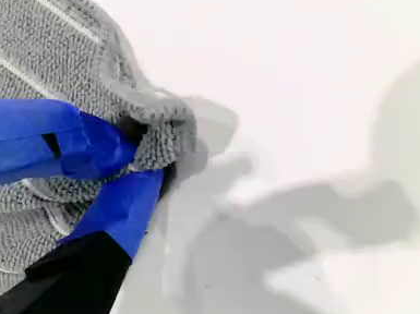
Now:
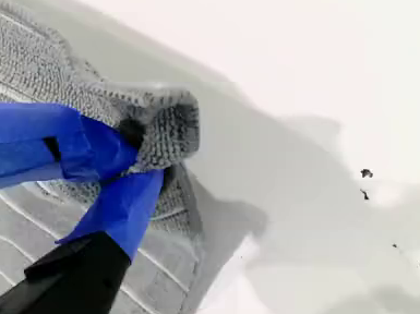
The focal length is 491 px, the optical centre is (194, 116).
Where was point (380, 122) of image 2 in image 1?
out of view
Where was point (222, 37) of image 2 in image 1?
out of view
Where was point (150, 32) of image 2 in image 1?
out of view
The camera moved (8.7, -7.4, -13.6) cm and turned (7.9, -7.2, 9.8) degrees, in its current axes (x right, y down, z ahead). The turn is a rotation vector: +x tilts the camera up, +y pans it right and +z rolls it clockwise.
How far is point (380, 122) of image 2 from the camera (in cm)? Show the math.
Match in image 1: out of view, so can't triangulate
Depth by eye ≈ 18.0 cm
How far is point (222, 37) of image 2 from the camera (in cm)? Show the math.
Match in image 1: out of view, so can't triangulate
Depth by eye ≈ 20.2 cm
